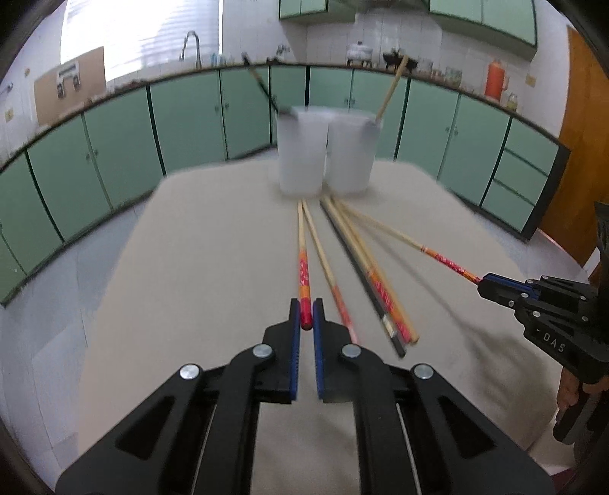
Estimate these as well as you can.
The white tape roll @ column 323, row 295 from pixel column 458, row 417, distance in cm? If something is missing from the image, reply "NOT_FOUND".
NOT_FOUND
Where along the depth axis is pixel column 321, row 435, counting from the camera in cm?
12.5 centimeters.
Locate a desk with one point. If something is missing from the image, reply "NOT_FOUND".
column 213, row 266
